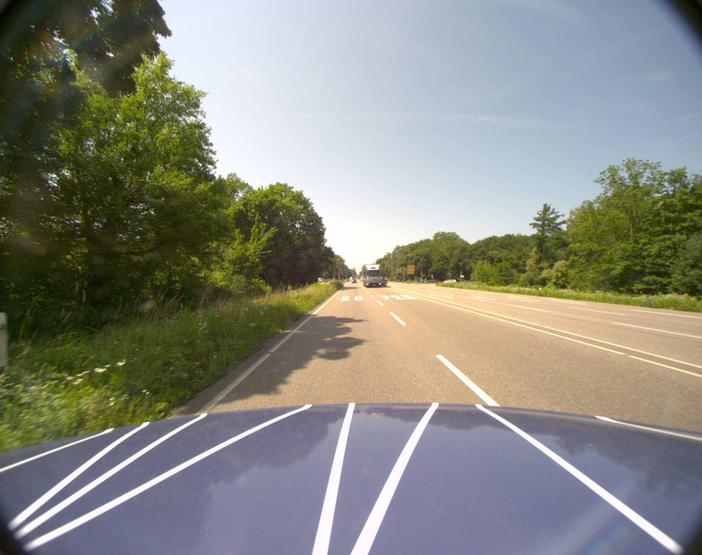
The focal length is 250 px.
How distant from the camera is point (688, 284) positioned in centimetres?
2227

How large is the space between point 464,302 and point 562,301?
11302 mm

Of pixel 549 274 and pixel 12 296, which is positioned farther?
pixel 549 274

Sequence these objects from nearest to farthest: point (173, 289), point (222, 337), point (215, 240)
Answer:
point (222, 337) → point (215, 240) → point (173, 289)

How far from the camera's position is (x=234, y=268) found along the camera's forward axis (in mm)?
22366

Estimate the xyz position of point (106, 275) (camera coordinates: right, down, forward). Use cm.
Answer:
(-1093, -23, 1098)

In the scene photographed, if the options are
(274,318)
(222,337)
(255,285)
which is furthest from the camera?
(255,285)

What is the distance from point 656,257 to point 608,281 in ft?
20.2

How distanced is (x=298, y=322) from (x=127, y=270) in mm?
8796

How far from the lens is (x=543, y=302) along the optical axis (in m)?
19.5

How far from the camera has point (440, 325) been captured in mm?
8275

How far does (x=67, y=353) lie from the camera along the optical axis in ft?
11.7

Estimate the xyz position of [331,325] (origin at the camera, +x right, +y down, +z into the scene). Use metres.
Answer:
(-0.77, 1.61, 8.82)

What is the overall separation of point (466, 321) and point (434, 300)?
9270 mm

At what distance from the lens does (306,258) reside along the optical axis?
3303 centimetres

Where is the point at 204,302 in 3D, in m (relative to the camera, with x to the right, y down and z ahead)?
(-9.83, 1.45, 16.34)

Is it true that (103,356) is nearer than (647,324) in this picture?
Yes

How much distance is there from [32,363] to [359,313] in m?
9.73

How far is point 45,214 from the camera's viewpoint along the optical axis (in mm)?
7630

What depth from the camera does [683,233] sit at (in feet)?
79.1

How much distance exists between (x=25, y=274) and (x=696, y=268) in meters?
44.0

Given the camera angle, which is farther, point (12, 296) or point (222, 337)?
point (12, 296)

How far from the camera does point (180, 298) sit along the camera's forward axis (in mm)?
16464
